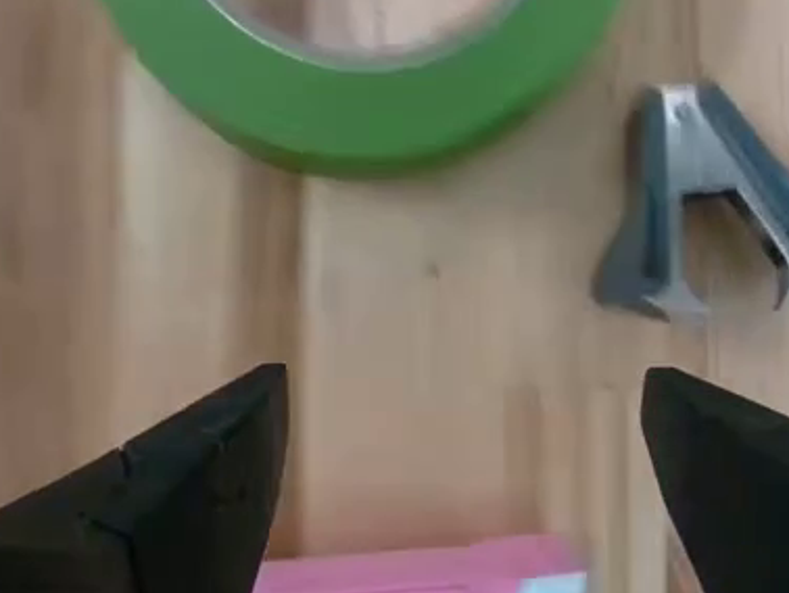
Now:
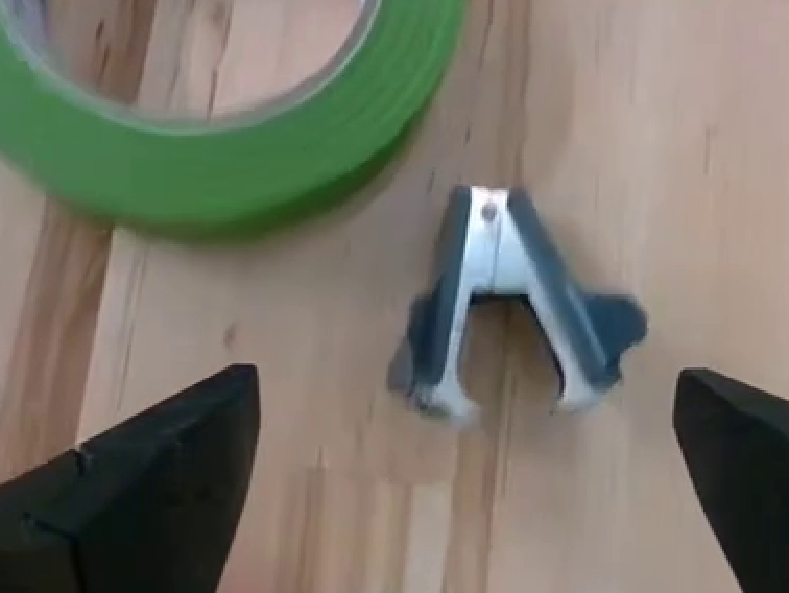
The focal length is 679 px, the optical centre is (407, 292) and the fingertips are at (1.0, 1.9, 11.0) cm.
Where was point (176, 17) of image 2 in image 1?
out of view
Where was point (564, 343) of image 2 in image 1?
[781, 234]
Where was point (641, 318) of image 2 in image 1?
out of view
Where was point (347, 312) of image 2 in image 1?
[542, 232]
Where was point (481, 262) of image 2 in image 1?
[684, 162]
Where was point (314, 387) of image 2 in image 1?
[519, 309]
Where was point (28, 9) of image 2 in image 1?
out of view
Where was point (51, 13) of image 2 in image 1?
out of view
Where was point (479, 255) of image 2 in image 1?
[681, 156]
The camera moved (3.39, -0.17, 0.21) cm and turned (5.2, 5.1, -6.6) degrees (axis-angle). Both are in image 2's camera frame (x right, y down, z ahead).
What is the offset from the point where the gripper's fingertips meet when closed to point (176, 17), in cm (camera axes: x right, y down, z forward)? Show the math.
Same point in image 1: out of view, so can't triangulate
Depth ≈ 16.9 cm
Right of the camera = (x - centre x) * depth / focal length = (176 - 407) * 16.9 / 679 = -5.7 cm
Down from the camera = (y - centre y) * depth / focal length = (17 - 292) * 16.9 / 679 = -6.8 cm
From the fingertips = (right, down, depth) - fingertips = (-5.7, -6.8, 16.9) - (1.0, 1.9, 11.0) = (-6.7, -8.7, 5.9) cm
Between the fingers? no
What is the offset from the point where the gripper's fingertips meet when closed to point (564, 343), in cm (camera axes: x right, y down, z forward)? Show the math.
Same point in image 1: (781, 234)
Lens distortion: small
Corrected for the turn = (781, 234) rotated by (-5.2, -5.1, 6.6) degrees = (706, 335)
Parallax in x = 706 - 564 = 142 px
Pixels from centre = 706 - 407 = 299 px
Depth = (focal length * move right - pixels from centre * move ahead) / parallax = (679 * 3.39 - 299 * 0.21) / 142 = (2301.81 - 62.79) / 142 = 2239.02 / 142 = 15.8 cm
Right of the camera = (x - centre x) * depth / focal length = (564 - 407) * 15.8 / 679 = 3.7 cm
Down from the camera = (y - centre y) * depth / focal length = (343 - 292) * 15.8 / 679 = 1.2 cm
From the fingertips = (right, down, depth) - fingertips = (3.7, 1.2, 15.8) - (1.0, 1.9, 11.0) = (2.7, -0.7, 4.8) cm
Between the fingers? no
